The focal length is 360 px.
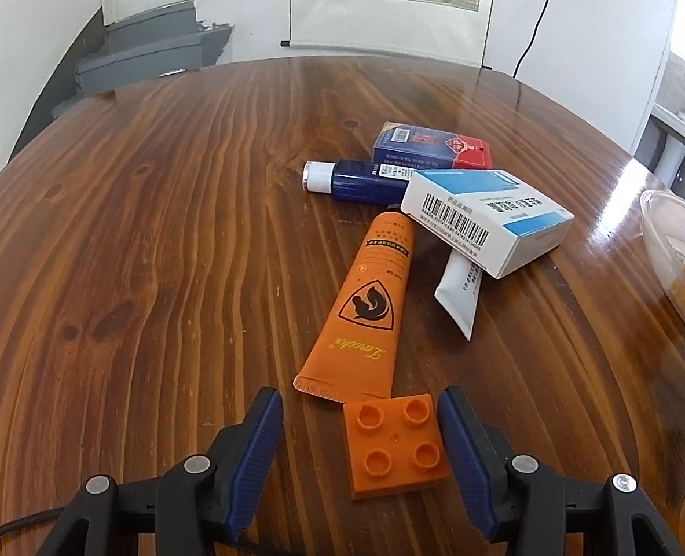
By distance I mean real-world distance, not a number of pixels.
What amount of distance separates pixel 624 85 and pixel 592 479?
4.505 feet

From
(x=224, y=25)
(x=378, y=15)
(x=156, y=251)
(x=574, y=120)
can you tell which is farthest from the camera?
(x=224, y=25)

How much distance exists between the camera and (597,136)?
0.429 metres

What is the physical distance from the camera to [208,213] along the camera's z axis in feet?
0.721

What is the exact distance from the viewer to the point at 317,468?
0.114 metres

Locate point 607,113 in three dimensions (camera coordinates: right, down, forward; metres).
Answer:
(0.934, -0.618, 0.914)

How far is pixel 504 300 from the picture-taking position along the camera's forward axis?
174 mm

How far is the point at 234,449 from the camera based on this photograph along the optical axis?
0.264 feet

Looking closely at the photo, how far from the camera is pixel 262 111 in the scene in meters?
0.361

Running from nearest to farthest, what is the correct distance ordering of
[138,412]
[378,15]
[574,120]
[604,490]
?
[604,490], [138,412], [574,120], [378,15]

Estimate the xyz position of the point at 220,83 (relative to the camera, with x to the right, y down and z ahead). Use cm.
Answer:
(-19.1, -30.4, 47.2)

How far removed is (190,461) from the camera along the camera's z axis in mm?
73

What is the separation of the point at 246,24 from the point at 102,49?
1009mm

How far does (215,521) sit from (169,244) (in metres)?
0.174

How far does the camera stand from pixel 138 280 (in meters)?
0.176

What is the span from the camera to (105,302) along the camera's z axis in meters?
0.164

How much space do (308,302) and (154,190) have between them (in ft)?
0.553

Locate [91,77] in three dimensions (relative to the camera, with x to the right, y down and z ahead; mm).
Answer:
(-1279, -1048, 1259)

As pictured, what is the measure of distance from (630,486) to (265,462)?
0.326ft

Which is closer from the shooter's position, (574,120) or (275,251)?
(275,251)

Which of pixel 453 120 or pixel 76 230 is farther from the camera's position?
pixel 453 120

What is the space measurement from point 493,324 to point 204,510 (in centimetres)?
14.8

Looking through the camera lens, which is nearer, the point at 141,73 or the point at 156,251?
the point at 156,251
